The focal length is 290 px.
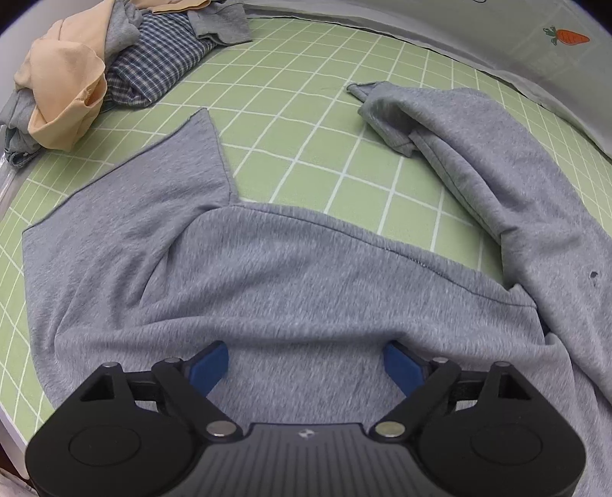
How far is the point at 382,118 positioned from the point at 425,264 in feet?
0.388

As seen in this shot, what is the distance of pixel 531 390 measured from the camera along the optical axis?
0.065m

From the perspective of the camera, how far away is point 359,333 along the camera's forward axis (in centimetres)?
14.3

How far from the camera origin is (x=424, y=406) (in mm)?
67

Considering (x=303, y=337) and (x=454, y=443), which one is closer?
(x=454, y=443)

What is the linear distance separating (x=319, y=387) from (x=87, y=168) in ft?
0.961

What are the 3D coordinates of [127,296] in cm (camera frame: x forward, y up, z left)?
(15.8, -1.2, 11.4)

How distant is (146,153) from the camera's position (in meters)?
0.207

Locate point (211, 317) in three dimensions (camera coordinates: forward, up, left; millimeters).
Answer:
(147, -22, 50)

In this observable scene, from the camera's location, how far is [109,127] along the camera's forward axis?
9.18 inches

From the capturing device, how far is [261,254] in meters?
0.163

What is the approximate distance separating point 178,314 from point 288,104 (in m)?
0.202

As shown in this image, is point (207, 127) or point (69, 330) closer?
point (69, 330)

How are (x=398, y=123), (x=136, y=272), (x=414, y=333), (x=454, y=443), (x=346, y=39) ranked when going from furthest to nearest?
(x=346, y=39), (x=398, y=123), (x=136, y=272), (x=414, y=333), (x=454, y=443)

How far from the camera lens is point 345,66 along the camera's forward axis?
0.254 meters

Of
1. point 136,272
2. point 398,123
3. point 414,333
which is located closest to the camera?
point 414,333

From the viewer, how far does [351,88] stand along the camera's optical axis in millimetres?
224

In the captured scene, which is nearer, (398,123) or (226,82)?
(398,123)

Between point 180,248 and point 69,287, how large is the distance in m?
0.108

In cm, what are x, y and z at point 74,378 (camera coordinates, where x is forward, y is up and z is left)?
(13.7, -6.9, 15.7)

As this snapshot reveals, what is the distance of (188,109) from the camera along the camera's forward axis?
0.231 metres

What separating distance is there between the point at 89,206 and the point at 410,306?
0.860ft

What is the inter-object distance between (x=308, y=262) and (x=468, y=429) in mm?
125
